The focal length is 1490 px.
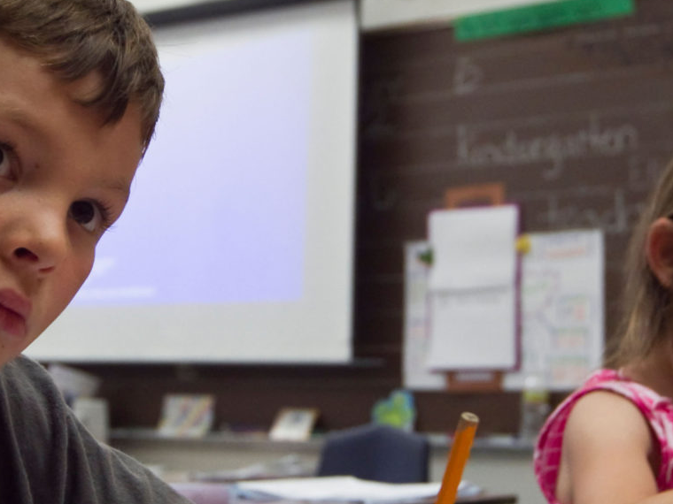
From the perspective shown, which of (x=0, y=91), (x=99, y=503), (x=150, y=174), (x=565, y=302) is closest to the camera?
(x=0, y=91)

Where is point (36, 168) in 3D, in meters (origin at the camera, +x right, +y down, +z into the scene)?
(-0.16, -0.04, 0.79)

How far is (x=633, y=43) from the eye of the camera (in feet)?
13.8

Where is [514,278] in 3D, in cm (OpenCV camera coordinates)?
(52, 8, 445)

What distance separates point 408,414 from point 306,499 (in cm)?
216

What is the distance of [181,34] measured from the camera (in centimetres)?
518

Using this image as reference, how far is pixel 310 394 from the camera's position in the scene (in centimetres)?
485

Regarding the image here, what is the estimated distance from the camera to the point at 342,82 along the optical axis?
4.72 metres

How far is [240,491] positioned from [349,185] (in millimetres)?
2225

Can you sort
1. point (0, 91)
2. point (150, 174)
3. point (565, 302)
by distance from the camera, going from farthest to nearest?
point (150, 174) > point (565, 302) > point (0, 91)

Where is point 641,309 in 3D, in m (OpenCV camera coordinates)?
(0.34, 0.07, 1.70)

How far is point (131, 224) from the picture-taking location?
5304 millimetres

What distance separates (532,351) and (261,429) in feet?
3.38

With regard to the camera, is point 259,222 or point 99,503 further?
point 259,222

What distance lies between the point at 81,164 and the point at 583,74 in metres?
3.65

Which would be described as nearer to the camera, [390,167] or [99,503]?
[99,503]

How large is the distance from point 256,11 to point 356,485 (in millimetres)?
2590

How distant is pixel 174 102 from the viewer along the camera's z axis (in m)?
5.19

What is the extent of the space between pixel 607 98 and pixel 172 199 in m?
1.62

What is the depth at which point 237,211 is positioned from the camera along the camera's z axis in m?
4.97

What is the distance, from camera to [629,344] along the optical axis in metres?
1.70

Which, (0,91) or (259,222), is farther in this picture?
(259,222)

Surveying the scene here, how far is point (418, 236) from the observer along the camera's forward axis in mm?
4669
